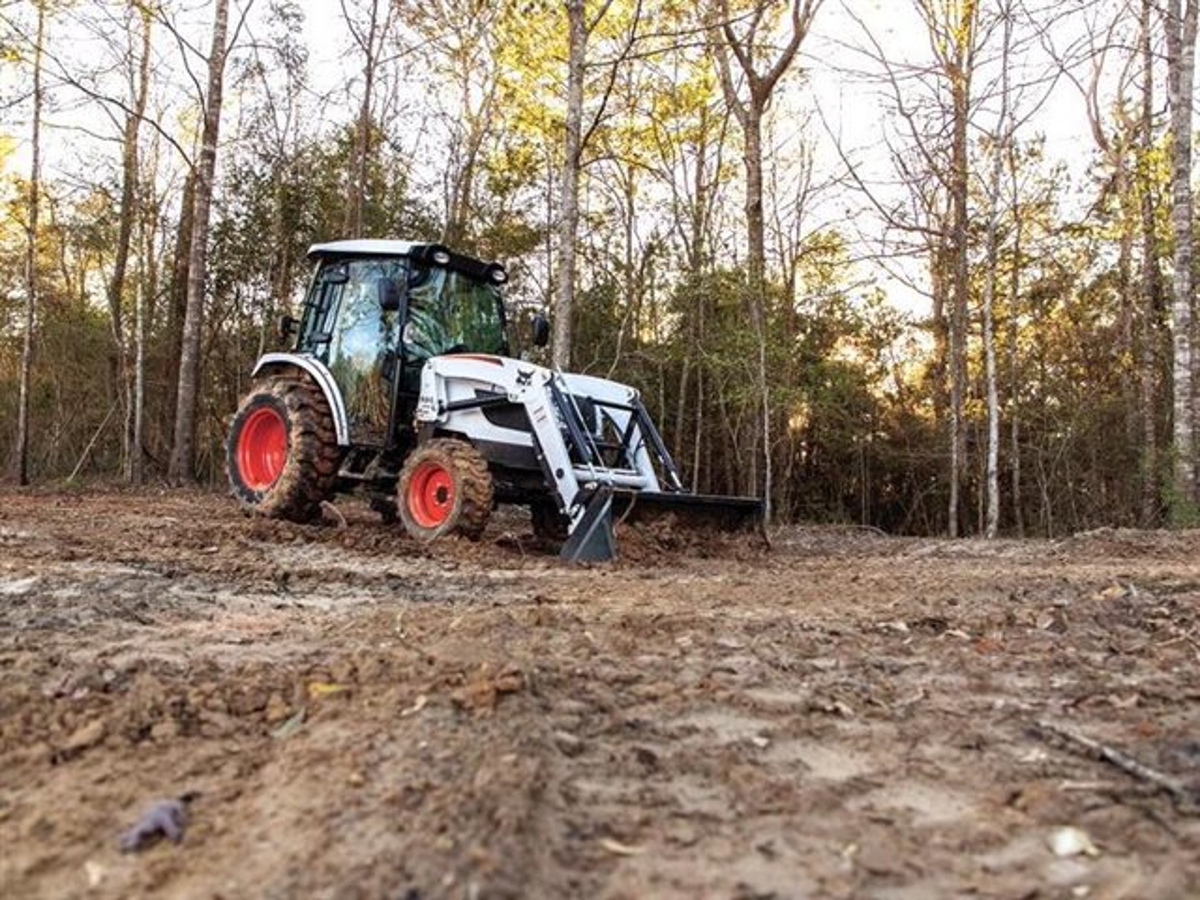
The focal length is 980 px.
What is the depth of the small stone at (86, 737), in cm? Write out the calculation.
Endpoints: (63, 750), (105, 723)
Actual size ~ 12.4 cm
Size in pixels = sqrt((105 - 63)**2 + (750 - 723)**2) = 50 px
Distance from the camera = focal length * actual size / size in pixels = 980 * 12.4 / 50 = 243.0 cm
